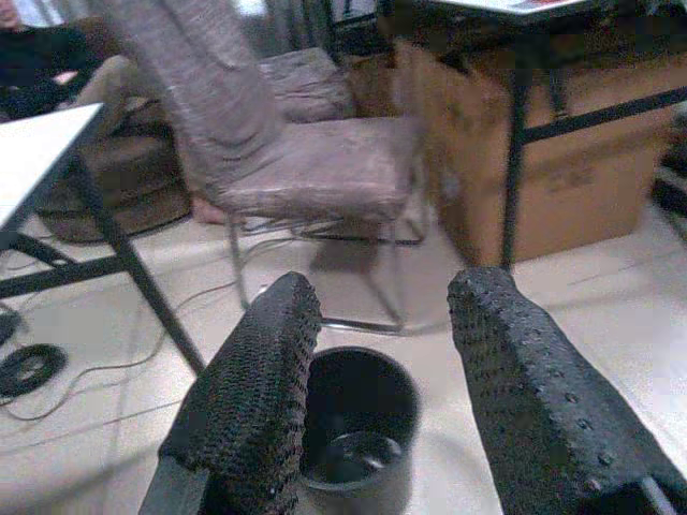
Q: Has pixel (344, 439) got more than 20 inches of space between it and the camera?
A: yes
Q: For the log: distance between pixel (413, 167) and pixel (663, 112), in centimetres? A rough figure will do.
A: Looks like 58 centimetres.
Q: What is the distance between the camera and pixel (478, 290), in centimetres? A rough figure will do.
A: I'd estimate 9 centimetres.
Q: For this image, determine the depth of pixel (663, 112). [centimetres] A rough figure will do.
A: About 97 centimetres.
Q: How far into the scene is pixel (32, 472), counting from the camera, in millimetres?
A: Depth: 925 millimetres.
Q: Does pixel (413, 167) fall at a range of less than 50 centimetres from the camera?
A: no
